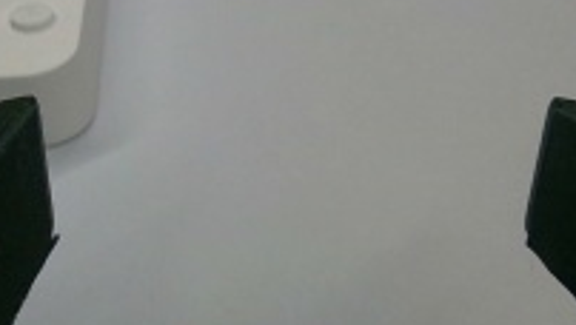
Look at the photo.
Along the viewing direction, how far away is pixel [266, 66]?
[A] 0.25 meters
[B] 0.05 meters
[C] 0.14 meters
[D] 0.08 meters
A
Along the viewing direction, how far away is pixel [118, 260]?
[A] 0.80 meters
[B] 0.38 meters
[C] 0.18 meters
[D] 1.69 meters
C
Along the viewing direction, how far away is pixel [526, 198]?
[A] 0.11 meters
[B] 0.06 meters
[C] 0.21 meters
C
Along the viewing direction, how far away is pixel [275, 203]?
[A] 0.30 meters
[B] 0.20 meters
B
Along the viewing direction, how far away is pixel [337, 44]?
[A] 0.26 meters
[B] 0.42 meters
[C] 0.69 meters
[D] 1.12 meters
A
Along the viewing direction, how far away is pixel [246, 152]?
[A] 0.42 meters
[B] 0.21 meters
B
